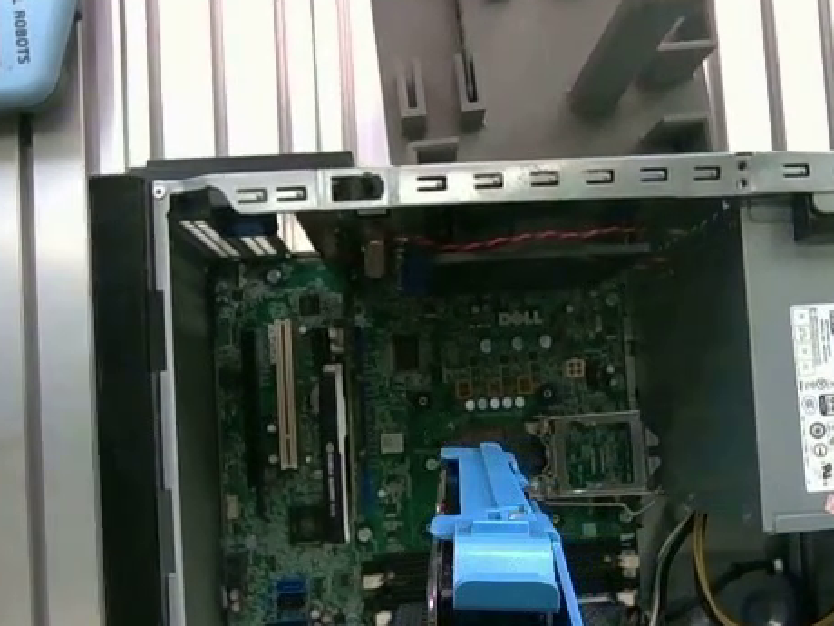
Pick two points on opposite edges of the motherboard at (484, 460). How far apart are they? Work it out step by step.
True span: about 24.5 cm
Edges: (221, 471), (647, 454)
Span in pixels = sqrt((647 - 221)^2 + (471 - 454)^2) = 426 px
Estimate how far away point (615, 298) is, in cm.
43.6
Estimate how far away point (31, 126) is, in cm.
43.9
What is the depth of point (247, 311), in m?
0.422
